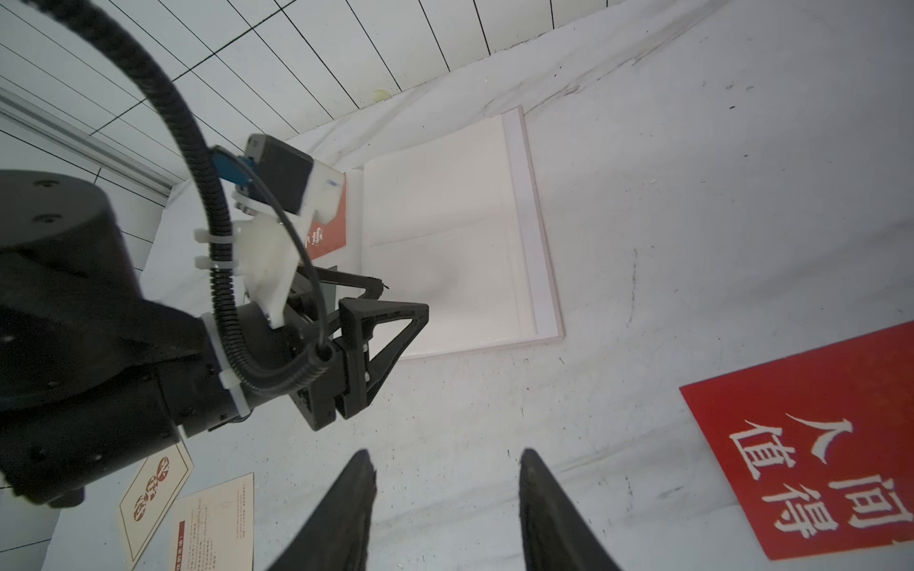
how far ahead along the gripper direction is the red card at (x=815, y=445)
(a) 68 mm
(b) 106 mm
(a) 68 mm
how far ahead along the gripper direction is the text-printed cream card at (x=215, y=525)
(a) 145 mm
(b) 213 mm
(a) 145 mm
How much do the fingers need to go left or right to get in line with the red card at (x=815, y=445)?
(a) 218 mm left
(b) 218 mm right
(b) 218 mm right
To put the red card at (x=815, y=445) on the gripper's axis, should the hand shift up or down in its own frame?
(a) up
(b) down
(b) down
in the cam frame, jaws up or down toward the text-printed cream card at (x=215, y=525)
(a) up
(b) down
(b) down
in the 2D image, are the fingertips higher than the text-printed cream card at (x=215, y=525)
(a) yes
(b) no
(a) yes
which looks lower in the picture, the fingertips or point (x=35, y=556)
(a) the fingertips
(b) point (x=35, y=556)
(b) point (x=35, y=556)
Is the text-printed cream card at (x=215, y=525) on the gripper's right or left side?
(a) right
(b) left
(b) left
